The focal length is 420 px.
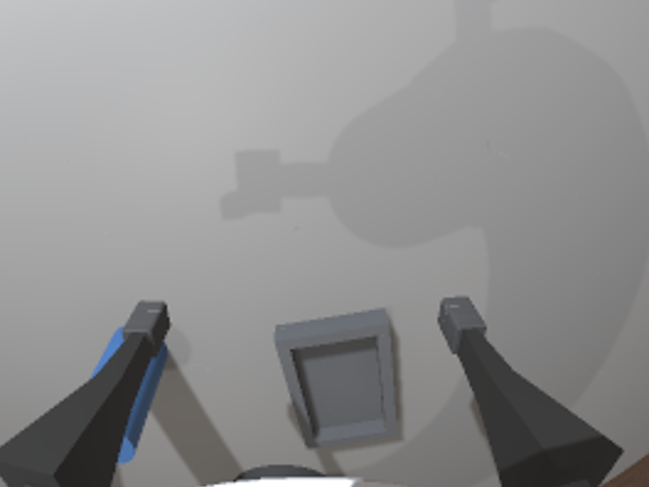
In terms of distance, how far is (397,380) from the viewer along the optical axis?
0.265 m

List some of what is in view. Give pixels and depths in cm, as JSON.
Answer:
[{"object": "tray", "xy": [340, 377], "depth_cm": 25.6}]

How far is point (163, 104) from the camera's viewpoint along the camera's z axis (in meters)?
0.180

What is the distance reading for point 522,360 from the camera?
0.876 feet

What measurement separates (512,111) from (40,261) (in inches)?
10.86

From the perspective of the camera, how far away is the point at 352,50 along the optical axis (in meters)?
0.176

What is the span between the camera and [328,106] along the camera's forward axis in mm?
187

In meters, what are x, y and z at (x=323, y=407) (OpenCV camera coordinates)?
(0.000, 0.109, 0.268)

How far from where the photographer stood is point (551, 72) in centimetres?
18.3

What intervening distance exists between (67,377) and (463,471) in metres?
0.333

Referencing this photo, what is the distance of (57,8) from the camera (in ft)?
0.502

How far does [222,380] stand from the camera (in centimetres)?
25.7

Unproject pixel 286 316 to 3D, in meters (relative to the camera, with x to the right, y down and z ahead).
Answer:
(-0.021, 0.041, 0.236)
